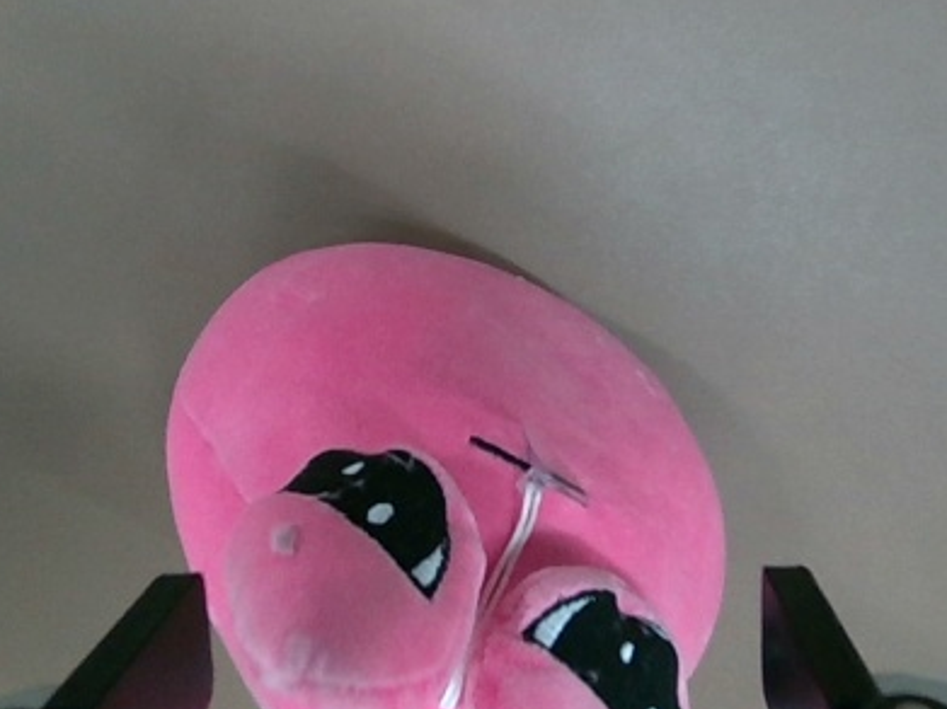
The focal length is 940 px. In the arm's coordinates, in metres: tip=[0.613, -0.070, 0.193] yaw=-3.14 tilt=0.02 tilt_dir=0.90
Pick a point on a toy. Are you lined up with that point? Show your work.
Toy: at (449, 506)
Going straight down, the gripper lands at: (502, 470)
Gap right in the image ≈ -0.011 m
Gap up in the image ≈ -0.002 m
Image right, in the arm's axes = (cos(yaw), sin(yaw)) = (cos(-3.14), sin(-3.14)) = (-1.000, -0.002)
Image up, in the arm's axes = (-sin(yaw), cos(yaw)) = (0.002, -1.000)
Move = gap right × image right + gap up × image up = -0.011 × (-1.000, -0.002) + (-0.002) × (0.002, -1.000) = (0.011, 0.002) m
Target = tip + move = (0.613, -0.070) + (0.011, 0.002) = (0.624, -0.068) m
Distance to move = √(0.011² + 0.002²) = 0.011 m
Lined up (within 0.02 m)? 0.011 < 0.02, so yes
